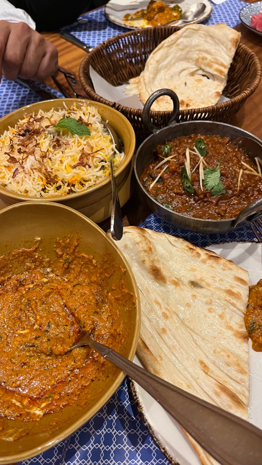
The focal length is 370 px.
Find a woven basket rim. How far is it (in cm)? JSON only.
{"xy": [159, 112], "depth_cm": 44.5}
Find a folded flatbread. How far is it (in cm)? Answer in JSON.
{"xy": [189, 66], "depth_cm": 56.3}
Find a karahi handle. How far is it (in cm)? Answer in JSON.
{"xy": [150, 103], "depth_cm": 42.3}
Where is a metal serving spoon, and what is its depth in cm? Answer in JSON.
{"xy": [116, 200], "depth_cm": 36.7}
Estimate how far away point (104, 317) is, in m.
0.32
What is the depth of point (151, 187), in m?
0.44
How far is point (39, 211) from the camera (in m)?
0.34
